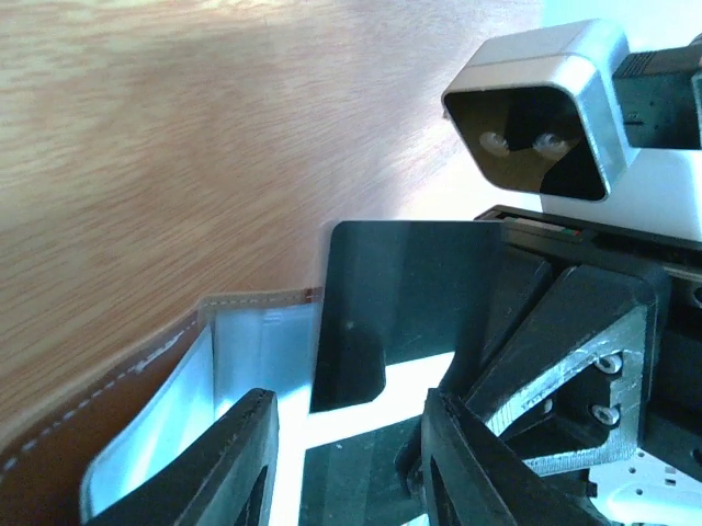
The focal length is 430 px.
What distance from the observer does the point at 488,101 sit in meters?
0.11

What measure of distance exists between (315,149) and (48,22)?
0.274 feet

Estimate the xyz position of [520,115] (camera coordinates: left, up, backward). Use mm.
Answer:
(-44, 37, -108)

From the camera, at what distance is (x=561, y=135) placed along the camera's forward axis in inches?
4.14

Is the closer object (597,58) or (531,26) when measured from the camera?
(597,58)

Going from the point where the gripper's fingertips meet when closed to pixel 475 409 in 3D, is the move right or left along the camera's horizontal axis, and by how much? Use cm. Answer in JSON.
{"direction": "right", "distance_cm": 3.3}

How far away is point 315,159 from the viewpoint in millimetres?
146

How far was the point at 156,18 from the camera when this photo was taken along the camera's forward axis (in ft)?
0.29

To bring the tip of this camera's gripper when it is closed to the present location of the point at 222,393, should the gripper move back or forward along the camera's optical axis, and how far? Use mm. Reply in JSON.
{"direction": "forward", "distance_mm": 28}

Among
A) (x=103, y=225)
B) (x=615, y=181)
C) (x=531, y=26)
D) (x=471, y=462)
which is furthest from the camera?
(x=531, y=26)

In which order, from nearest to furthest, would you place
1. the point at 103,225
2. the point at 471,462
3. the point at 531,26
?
the point at 471,462
the point at 103,225
the point at 531,26

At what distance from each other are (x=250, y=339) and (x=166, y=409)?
1.17 inches

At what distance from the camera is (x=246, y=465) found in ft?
0.25

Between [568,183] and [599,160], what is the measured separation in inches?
0.52

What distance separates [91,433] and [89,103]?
0.07 meters

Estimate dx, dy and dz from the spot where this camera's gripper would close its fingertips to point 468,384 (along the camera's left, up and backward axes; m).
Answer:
(-0.034, -0.001, -0.026)

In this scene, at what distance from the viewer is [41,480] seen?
3.30 inches

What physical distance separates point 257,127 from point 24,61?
57 mm

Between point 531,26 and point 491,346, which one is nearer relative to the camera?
point 491,346

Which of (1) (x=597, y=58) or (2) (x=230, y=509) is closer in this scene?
(2) (x=230, y=509)

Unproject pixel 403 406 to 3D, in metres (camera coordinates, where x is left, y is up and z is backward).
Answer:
(-0.015, -0.039, -0.113)

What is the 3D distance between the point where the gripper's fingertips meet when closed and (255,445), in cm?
2.4

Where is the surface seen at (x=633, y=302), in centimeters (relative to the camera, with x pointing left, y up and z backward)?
(-7.4, -1.1, -10.9)

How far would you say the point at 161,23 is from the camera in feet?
0.29

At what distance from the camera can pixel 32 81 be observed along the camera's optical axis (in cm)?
7.1

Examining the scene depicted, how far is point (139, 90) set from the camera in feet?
0.29
